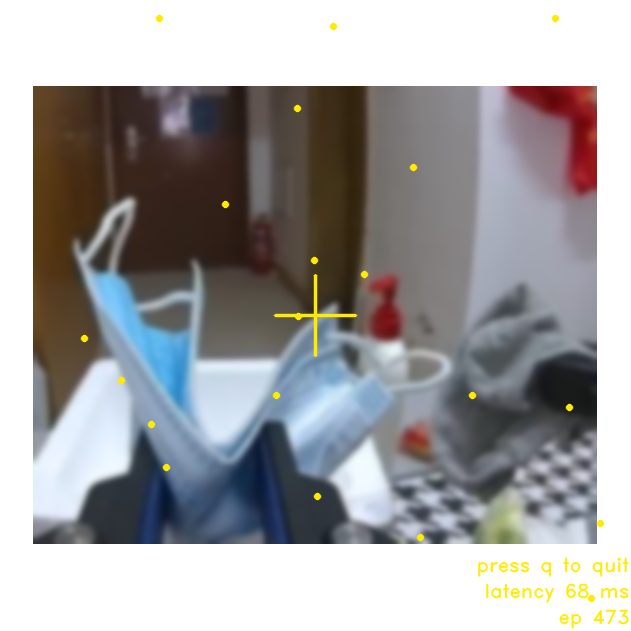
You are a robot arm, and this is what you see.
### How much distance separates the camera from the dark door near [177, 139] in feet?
Estimated at 11.7 feet.

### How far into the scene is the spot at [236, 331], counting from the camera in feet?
I'd estimate 9.3 feet.

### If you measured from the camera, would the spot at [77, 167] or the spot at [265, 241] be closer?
The spot at [77, 167] is nearer the lens.

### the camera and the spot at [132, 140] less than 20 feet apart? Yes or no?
Yes.

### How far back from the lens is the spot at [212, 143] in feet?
12.0 feet from the camera.

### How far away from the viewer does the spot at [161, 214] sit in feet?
About 12.2 feet from the camera.

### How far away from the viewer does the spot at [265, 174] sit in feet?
12.7 feet or so.

